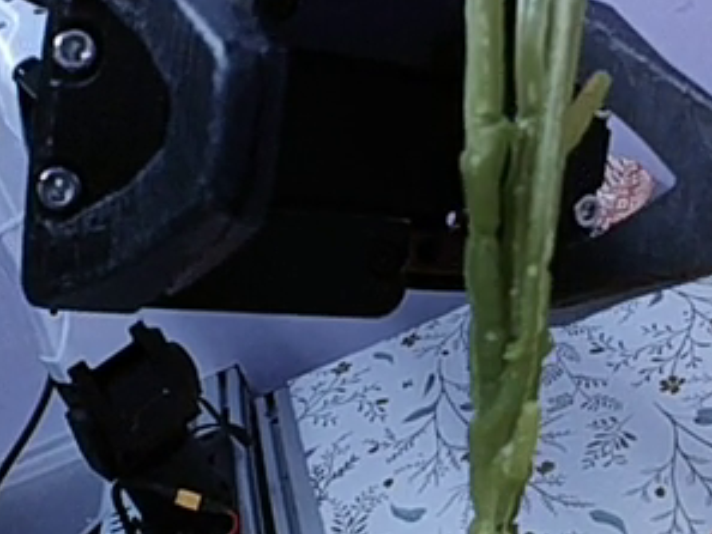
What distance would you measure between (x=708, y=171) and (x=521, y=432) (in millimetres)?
46

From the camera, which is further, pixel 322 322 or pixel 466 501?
pixel 322 322

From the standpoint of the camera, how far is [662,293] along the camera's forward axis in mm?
614

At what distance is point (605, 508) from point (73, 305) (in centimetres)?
38.5

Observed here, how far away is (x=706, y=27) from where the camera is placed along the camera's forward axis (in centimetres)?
74.8

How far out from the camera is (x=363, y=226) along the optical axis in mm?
153

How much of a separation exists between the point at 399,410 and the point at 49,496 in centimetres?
31.7

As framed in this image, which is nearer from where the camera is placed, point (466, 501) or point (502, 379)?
point (502, 379)

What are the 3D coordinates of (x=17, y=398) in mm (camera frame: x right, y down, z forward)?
(-325, 126, 734)

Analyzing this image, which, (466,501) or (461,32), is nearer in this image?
(461,32)

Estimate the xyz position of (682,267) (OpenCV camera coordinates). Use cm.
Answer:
(4.4, 0.0, 10.4)

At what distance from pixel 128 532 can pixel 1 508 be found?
0.614ft

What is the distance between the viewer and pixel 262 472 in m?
0.598

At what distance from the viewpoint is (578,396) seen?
0.540 meters

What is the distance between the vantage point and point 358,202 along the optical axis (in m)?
0.155

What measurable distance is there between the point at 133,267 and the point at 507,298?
47 millimetres

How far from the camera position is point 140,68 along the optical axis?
12.0 centimetres

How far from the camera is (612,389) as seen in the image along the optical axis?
53.1 cm

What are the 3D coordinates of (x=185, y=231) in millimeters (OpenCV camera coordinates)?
(-18, -4, 84)

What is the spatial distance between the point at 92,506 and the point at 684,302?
49.7 cm

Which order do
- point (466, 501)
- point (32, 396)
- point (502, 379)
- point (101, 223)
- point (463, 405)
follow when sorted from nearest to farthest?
point (502, 379) < point (101, 223) < point (466, 501) < point (463, 405) < point (32, 396)

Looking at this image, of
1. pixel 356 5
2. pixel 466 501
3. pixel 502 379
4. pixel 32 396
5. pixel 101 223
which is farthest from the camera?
pixel 32 396

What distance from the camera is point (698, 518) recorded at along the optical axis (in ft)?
1.296
